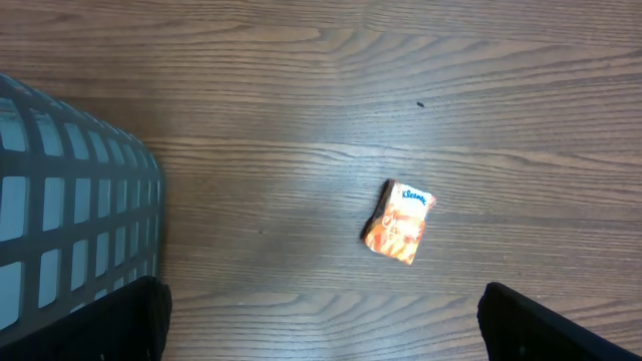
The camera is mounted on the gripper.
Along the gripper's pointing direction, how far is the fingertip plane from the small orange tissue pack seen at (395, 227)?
Estimated 200mm.
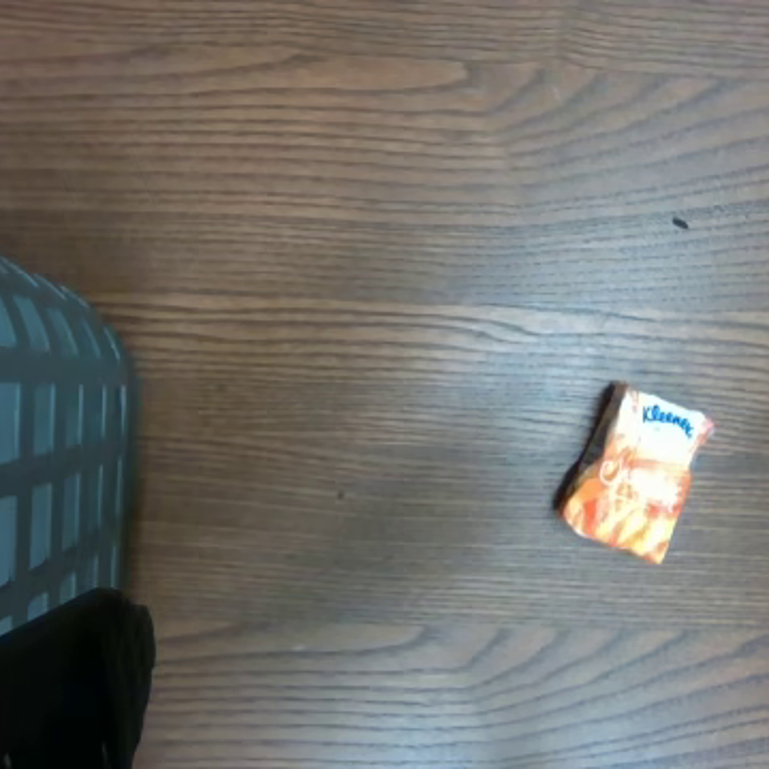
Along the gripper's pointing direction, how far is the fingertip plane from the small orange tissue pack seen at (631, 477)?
Estimated 201mm.
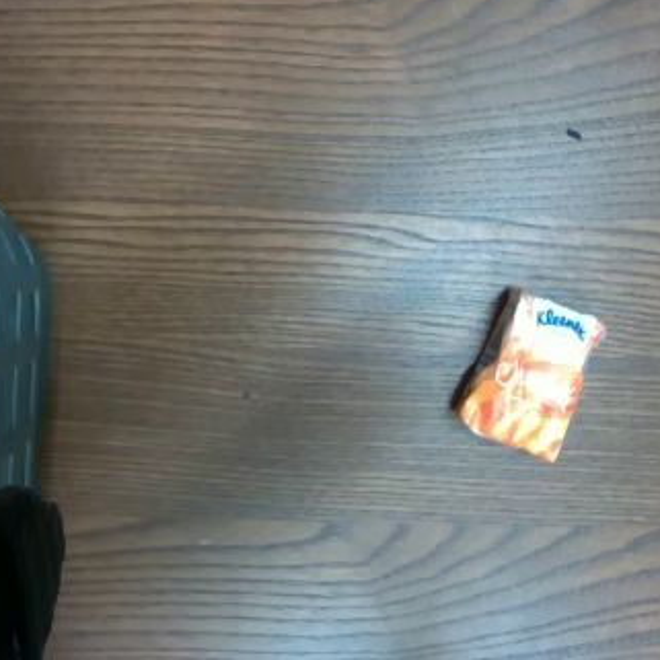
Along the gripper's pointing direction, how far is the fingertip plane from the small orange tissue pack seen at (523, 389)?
Estimated 199mm.
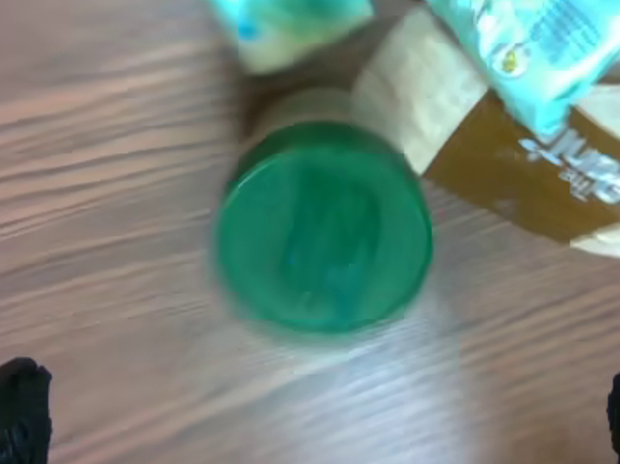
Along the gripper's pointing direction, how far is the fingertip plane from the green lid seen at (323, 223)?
Estimated 80mm.
